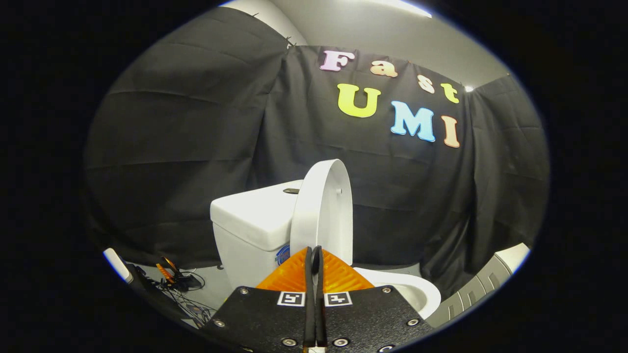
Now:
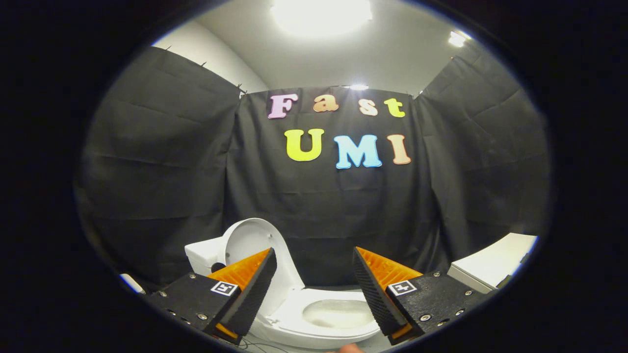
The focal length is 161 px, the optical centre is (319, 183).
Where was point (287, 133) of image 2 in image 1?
[341, 86]
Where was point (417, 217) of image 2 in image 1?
[451, 203]
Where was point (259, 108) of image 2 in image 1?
[310, 59]
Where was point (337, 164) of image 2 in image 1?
[392, 128]
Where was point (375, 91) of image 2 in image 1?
[433, 72]
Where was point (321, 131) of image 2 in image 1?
[377, 92]
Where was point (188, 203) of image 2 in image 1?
[212, 144]
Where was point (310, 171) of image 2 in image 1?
[361, 128]
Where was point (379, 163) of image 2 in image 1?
[432, 138]
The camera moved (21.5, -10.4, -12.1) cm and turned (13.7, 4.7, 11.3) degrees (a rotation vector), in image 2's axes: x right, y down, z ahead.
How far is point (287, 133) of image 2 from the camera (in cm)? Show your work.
Same point in image 1: (341, 86)
Lens distortion: too large to triangulate
Depth ≈ 134.3 cm
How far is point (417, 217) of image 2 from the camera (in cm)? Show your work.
Same point in image 1: (451, 203)
Lens distortion: too large to triangulate
Depth ≈ 111.2 cm
